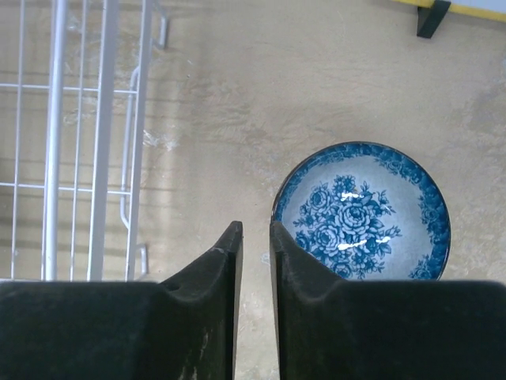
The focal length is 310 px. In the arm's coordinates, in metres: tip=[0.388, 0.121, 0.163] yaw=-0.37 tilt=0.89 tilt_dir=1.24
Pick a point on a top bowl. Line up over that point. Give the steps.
Top bowl: pixel (359, 205)
Going straight down, the gripper lands at: (266, 209)
Gap right in the picture ≈ 0.074 m
Gap up in the picture ≈ 0.006 m
Picture right, in the arm's axes = (cos(yaw), sin(yaw)) = (cos(-0.37), sin(-0.37)) = (0.932, -0.362)
Picture up, in the arm's axes = (-sin(yaw), cos(yaw)) = (0.362, 0.932)
Move = gap right * picture right + gap up * picture up = 0.074 * (0.932, -0.362) + 0.006 * (0.362, 0.932) = (0.071, -0.021) m
Goal = tip + move = (0.388, 0.121) + (0.071, -0.021) = (0.459, 0.100) m
Length of the move = sqrt(0.071^2 + (-0.021)^2) = 0.074 m
Lined up to begin with (within 0.02 m)? 0.074 >= 0.02, so no
